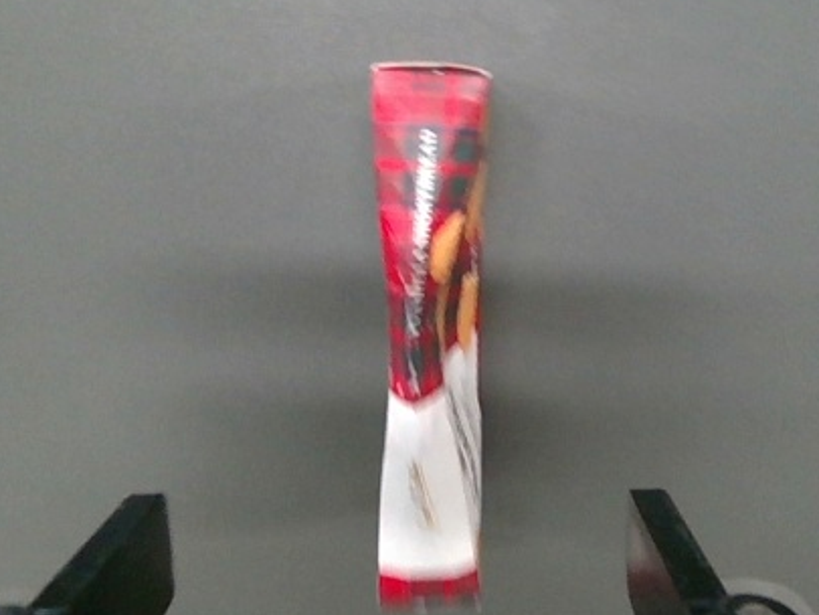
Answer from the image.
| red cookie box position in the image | 435,298 |
